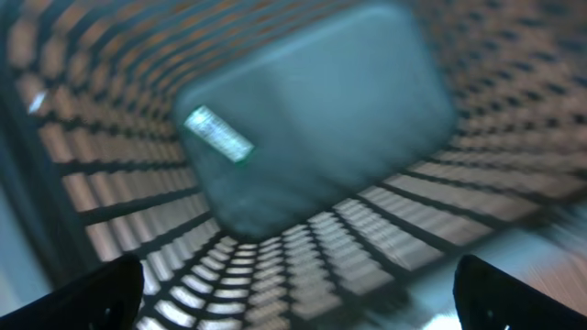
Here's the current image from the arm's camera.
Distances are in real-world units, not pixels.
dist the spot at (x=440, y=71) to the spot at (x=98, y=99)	0.40 meters.
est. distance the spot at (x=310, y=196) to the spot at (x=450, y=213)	0.19 meters.
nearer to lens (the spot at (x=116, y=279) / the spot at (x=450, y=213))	The spot at (x=116, y=279).
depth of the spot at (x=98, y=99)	0.27 meters.
